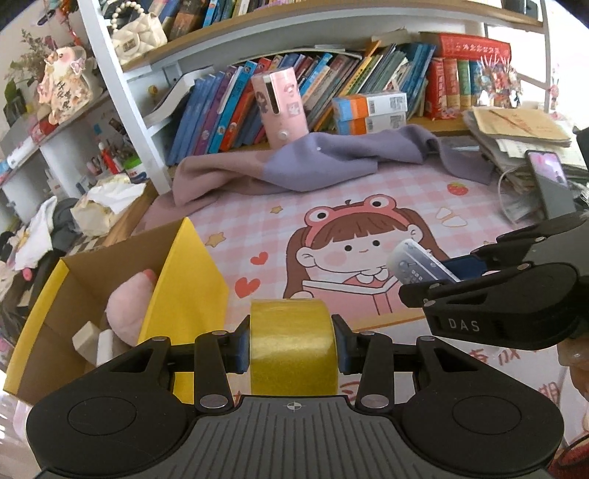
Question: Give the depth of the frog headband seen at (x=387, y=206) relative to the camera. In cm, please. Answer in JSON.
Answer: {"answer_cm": 38.9}

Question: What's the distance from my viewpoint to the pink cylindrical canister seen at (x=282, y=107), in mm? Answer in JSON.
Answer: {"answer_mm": 443}

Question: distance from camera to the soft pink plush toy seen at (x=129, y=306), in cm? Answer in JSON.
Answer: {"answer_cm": 24.9}

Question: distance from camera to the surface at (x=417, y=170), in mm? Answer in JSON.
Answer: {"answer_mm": 443}

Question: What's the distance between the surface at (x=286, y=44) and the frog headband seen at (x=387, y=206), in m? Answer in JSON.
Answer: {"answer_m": 0.496}

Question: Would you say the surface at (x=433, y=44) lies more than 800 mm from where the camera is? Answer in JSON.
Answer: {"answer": false}

